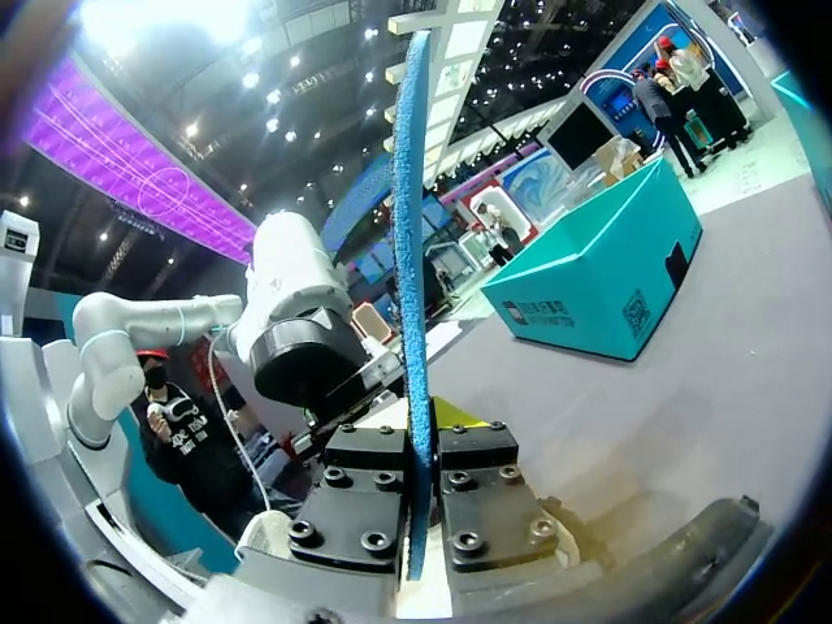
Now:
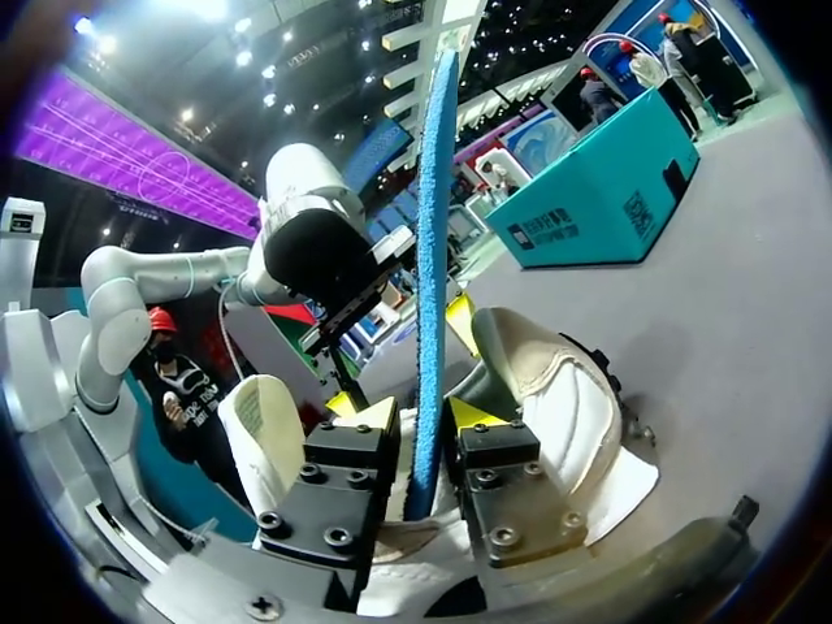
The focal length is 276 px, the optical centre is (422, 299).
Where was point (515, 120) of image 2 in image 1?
[511, 157]
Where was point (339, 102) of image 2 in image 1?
[340, 132]
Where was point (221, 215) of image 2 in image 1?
[217, 237]
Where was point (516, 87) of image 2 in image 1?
[513, 124]
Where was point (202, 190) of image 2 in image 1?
[200, 210]
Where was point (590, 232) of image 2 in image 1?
[586, 326]
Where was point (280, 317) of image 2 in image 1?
hidden
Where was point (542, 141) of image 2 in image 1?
[537, 179]
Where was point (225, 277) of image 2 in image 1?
[215, 326]
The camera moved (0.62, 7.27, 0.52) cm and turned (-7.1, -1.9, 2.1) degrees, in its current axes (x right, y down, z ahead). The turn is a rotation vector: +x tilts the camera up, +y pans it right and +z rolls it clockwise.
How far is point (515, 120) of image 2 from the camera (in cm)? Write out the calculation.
Same point in image 1: (511, 157)
Lens distortion: too large to triangulate
Depth ≈ 721.8 cm
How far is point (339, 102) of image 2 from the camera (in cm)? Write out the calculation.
Same point in image 1: (340, 132)
Lens distortion: too large to triangulate
Depth ≈ 560.4 cm
